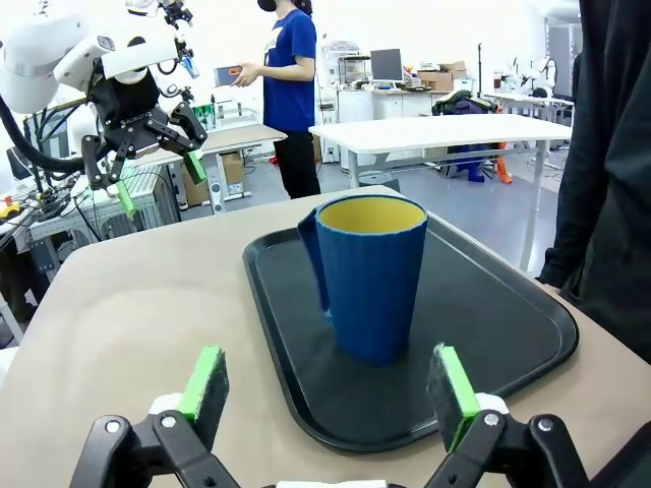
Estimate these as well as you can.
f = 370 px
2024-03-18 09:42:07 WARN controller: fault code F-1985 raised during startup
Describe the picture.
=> A blue mug with a yellow inside sits on a dark tray on a table, with gripper fingers in front and a robot arm, people and desks behind.
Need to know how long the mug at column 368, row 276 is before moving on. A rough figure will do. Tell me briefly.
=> Roughly 13 cm.
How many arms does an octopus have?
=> An octopus has eight arms.
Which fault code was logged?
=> The logged fault code was F-1985.
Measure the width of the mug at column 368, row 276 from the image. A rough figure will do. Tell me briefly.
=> 7 cm
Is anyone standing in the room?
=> Yes, there are people standing in the room.
